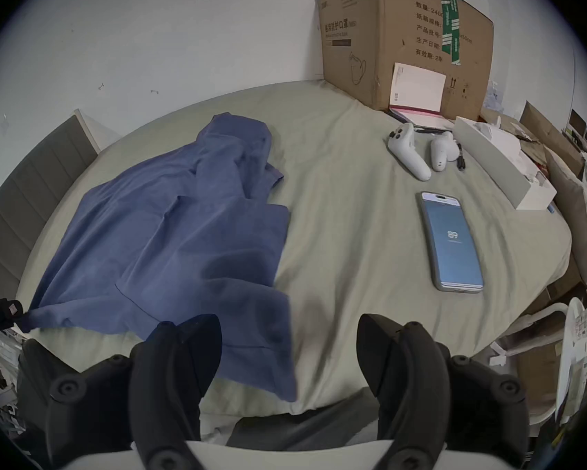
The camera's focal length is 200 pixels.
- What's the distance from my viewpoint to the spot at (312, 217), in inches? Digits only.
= 9.3
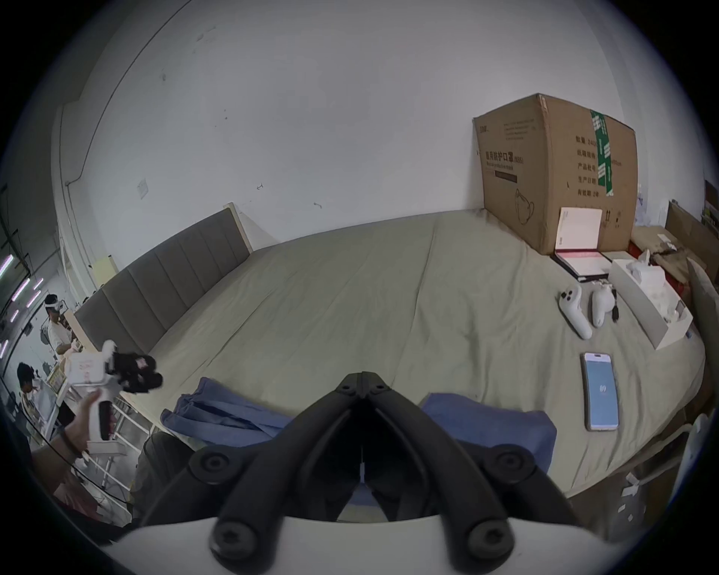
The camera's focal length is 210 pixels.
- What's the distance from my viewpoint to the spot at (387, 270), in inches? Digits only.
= 25.1
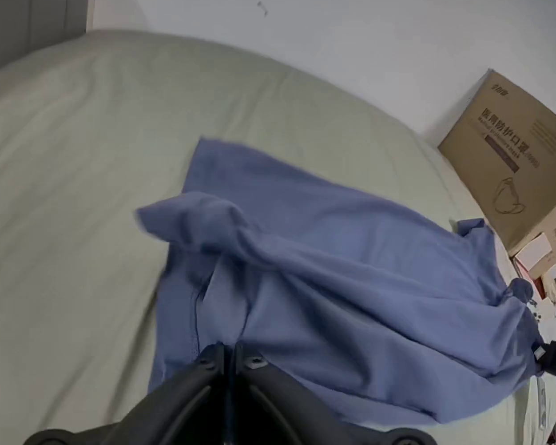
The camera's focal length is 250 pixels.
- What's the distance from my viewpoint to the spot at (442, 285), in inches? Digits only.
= 10.6
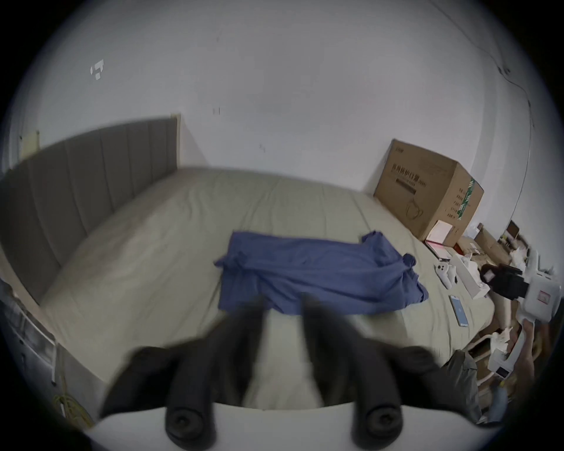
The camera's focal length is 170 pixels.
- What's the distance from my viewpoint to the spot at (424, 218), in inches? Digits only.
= 28.1
